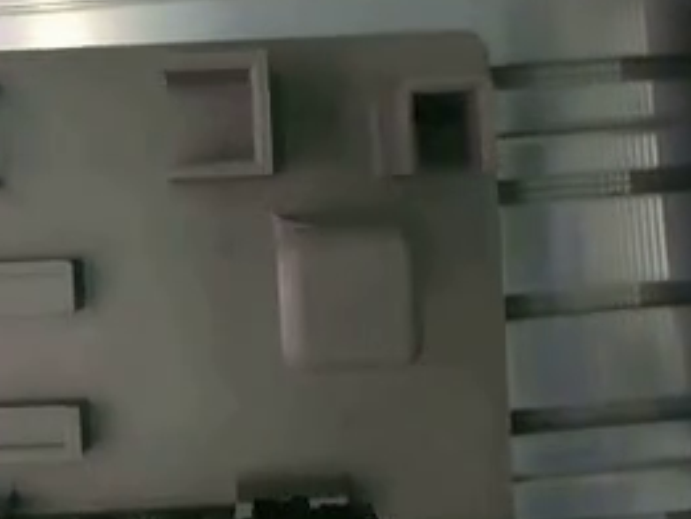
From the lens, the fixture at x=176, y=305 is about 0.352 metres away.
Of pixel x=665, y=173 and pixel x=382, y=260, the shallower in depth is pixel x=382, y=260.
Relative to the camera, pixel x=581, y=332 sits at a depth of 0.377 metres.
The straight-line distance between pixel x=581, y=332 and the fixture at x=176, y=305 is 0.140 metres.
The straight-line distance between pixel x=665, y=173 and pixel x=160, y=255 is 0.178 metres.
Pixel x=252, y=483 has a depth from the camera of 0.358 metres.
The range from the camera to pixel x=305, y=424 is 0.360 metres.
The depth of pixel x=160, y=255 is 0.350 metres.
